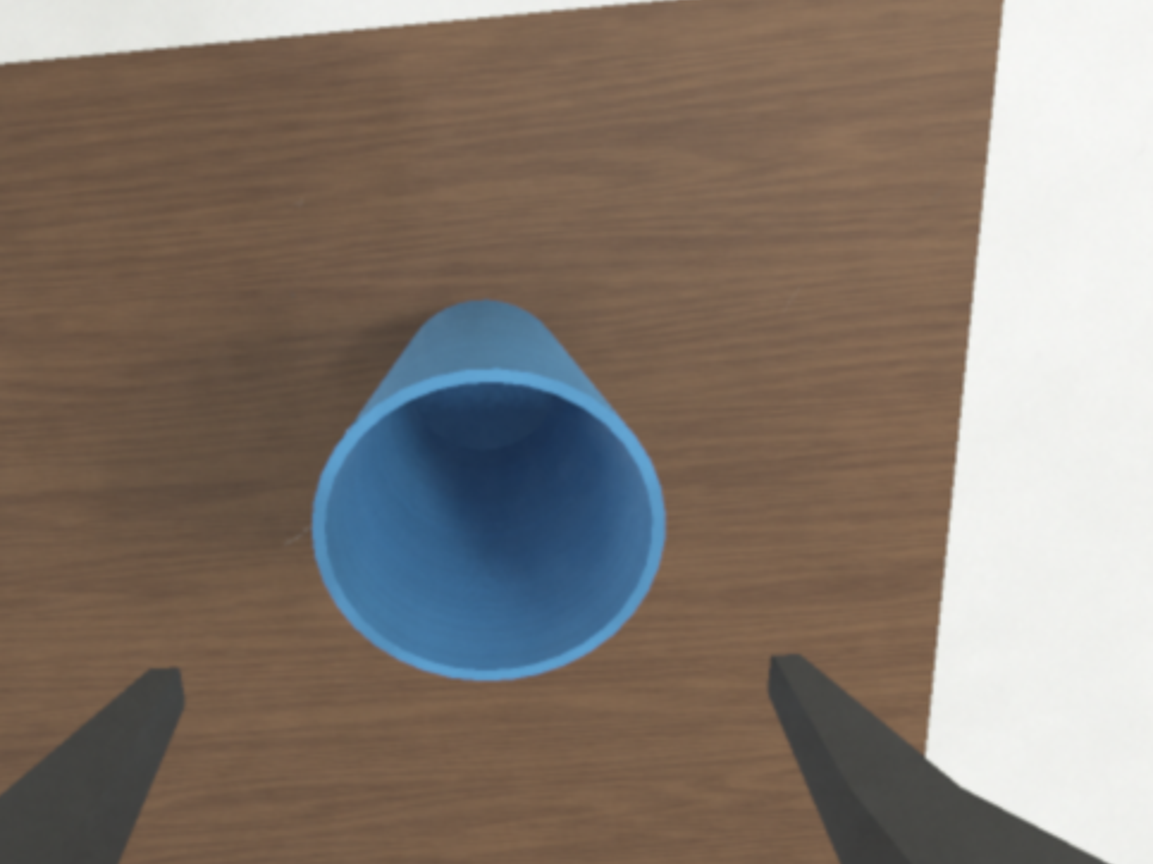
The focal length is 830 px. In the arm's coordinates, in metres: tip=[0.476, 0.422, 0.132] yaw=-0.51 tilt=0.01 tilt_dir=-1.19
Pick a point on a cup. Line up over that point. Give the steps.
Cup: pixel (488, 504)
Spot straight below the gripper: (474, 317)
Offset right in the picture ≈ 0.003 m
Offset up in the picture ≈ -0.055 m
Picture right, in the arm's axes = (cos(yaw), sin(yaw)) = (cos(-0.51), sin(-0.51)) = (0.873, -0.488)
Picture up, in the arm's axes = (-sin(yaw), cos(yaw)) = (0.488, 0.873)
Move = offset right * picture right + offset up * picture up = 0.003 * (0.873, -0.488) + (-0.055) * (0.488, 0.873) = (-0.024, -0.049) m
New position = tip + move = (0.476, 0.422) + (-0.024, -0.049) = (0.452, 0.373) m
Distance to move = sqrt((-0.024)^2 + (-0.049)^2) = 0.055 m
Lined up before moving (within 0.02 m)? 0.055 >= 0.02, so no
